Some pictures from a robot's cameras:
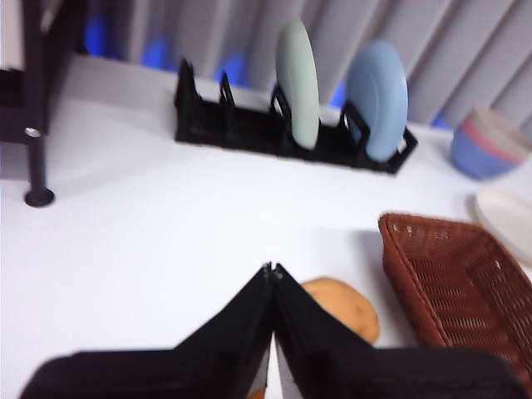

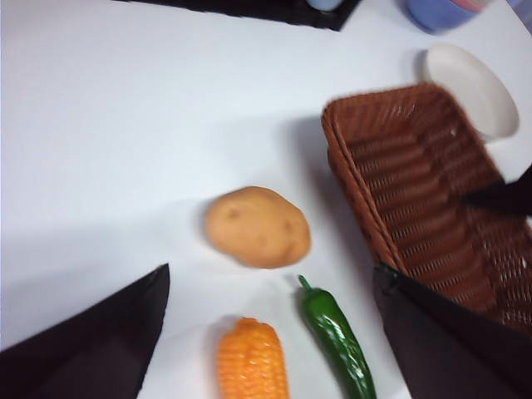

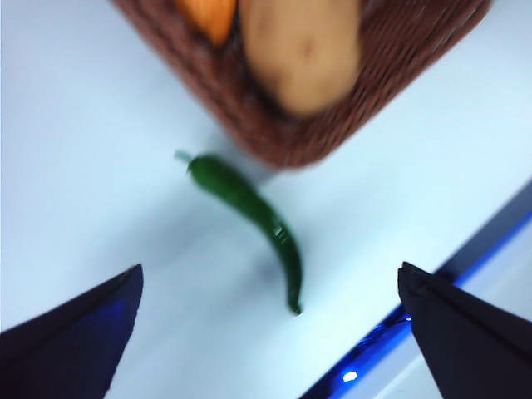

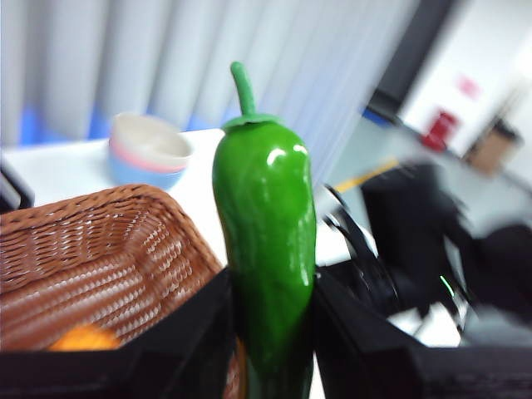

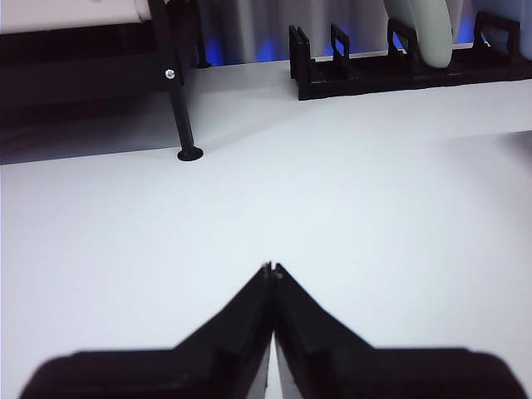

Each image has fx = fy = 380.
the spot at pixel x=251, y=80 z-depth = 622 millimeters
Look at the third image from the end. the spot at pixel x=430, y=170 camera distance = 355 millimeters
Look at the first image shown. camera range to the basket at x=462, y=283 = 482 millimeters
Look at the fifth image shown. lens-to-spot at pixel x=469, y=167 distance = 363 millimeters
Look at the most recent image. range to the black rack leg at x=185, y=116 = 394 millimeters
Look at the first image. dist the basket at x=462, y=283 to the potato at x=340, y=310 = 224 millimeters
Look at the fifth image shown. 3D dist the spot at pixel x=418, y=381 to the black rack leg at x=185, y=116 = 376 millimeters
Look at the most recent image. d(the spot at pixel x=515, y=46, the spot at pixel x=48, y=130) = 651 millimeters
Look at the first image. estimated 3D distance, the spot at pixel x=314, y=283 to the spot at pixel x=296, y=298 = 275 millimeters
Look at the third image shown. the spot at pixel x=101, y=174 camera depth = 357 millimeters
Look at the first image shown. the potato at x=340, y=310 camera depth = 346 millimeters
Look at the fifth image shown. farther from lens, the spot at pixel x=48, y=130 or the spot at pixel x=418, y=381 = the spot at pixel x=48, y=130
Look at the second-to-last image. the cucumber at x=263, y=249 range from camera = 98 millimeters
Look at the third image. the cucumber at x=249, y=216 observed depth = 317 millimeters
